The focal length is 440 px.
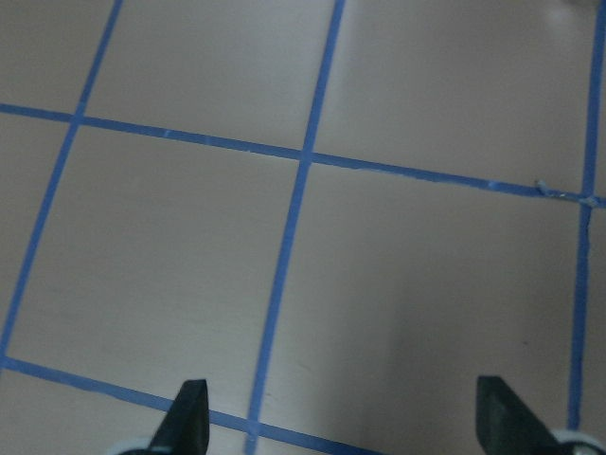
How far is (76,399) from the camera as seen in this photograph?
1.247ft

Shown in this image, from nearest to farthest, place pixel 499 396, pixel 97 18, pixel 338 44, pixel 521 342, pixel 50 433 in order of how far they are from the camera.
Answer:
pixel 499 396, pixel 521 342, pixel 50 433, pixel 338 44, pixel 97 18

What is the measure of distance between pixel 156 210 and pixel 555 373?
368 mm

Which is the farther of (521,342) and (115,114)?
(115,114)

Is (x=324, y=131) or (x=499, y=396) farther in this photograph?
(x=324, y=131)

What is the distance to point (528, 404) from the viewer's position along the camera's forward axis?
0.341 metres

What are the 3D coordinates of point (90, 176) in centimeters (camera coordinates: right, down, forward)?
(-21.1, -5.2, 43.1)

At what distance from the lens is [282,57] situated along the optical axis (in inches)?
17.33

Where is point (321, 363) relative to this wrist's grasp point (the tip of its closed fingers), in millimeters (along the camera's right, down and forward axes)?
(1, 54, 205)

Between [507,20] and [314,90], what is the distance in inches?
7.80

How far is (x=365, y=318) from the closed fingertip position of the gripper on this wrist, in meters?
0.213

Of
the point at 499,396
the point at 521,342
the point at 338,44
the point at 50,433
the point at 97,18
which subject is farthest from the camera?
the point at 97,18

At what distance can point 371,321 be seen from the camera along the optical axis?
0.369 m

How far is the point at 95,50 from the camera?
0.467 metres

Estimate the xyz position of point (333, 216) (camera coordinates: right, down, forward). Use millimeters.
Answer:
(25, -11, 394)

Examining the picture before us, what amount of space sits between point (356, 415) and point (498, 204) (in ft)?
0.705

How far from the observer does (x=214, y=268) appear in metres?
0.395

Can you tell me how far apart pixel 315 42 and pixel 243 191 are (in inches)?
6.66

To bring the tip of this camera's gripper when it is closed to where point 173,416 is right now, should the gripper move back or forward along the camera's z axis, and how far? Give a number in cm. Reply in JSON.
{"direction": "back", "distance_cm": 4.0}

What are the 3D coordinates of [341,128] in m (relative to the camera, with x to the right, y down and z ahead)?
(0.034, -0.095, 0.415)

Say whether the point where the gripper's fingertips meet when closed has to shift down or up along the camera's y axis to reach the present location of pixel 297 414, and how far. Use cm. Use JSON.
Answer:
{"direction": "down", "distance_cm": 9.3}

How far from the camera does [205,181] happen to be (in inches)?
16.39

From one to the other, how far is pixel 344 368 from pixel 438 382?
2.99 inches

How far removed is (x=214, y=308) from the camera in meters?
0.386

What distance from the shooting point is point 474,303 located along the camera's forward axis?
363mm

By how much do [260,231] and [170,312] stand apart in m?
0.107

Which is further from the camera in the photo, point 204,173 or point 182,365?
point 204,173
